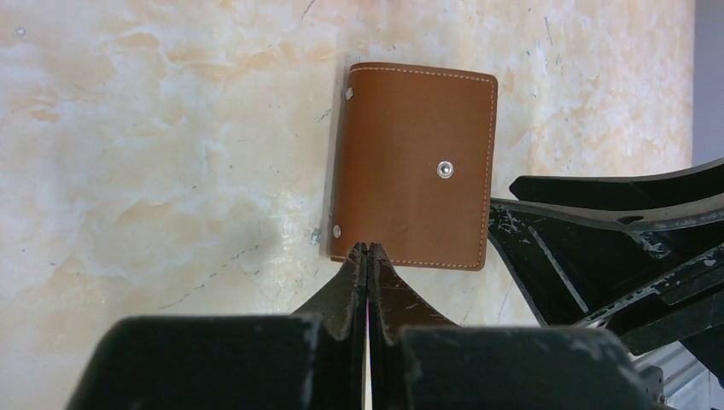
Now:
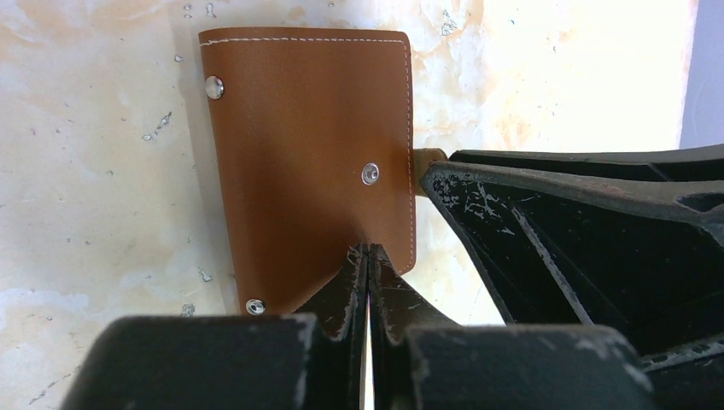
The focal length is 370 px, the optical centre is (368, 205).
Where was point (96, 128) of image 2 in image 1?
[295, 109]
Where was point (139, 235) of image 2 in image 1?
[302, 175]
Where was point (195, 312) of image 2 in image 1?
[321, 235]
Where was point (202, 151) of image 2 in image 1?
[342, 134]
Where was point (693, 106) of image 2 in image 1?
hidden
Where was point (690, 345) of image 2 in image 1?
moved
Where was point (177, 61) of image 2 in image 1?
[338, 82]
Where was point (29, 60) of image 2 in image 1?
[277, 70]
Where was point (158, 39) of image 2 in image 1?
[331, 69]
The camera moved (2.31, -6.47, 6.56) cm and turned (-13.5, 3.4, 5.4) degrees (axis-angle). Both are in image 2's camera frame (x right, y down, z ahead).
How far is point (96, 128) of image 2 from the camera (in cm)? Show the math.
Same point in image 1: (295, 109)
Lens distortion: small
Without the rotation = (295, 109) rotated by (13.5, -3.4, -5.4) degrees = (250, 15)
Shift in x = 250 − 96 = 154 px
Pixels from centre = 250 − 368 = -118 px
Depth = (focal length × move right − pixels from centre × move ahead) ÷ shift = (370 × 2.31 − (-118) × 6.56) ÷ 154 = (854.7 − (-774.08)) ÷ 154 = 1628.78 ÷ 154 = 10.6 cm
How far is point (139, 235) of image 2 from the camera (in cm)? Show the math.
Same point in image 1: (302, 175)
Lens distortion: small
Without the rotation = (302, 175) rotated by (13.5, -3.4, -5.4) degrees = (268, 91)
Shift in y = 91 − 235 = -144 px
Pixels from centre = 91 − 205 = -114 px
Depth = (focal length × move down − pixels from centre × move ahead) ÷ shift = (370 × (-6.47) − (-114) × 6.56) ÷ (-144) = (-2393.9 − (-747.84)) ÷ (-144) = -1646.06 ÷ (-144) = 11.4 cm
